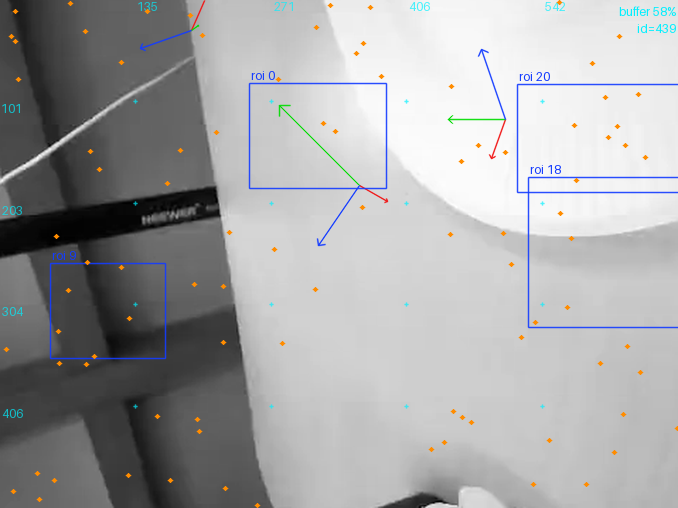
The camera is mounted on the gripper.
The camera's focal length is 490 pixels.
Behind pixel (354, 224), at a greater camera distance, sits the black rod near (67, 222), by 170 mm.
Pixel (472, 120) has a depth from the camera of 142 mm.
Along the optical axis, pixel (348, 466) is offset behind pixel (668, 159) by 172 mm.
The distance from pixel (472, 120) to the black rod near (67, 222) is 344 mm.
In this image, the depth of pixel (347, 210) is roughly 214 mm.
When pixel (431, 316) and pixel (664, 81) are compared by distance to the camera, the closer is pixel (664, 81).
